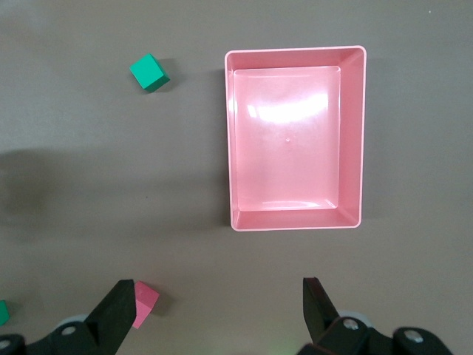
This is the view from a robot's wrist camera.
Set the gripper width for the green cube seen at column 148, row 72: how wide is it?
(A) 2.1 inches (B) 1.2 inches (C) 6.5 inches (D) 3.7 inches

A

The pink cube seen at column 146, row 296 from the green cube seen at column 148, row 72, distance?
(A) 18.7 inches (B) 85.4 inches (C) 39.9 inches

A

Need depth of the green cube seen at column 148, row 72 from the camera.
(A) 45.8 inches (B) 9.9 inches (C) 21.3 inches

C

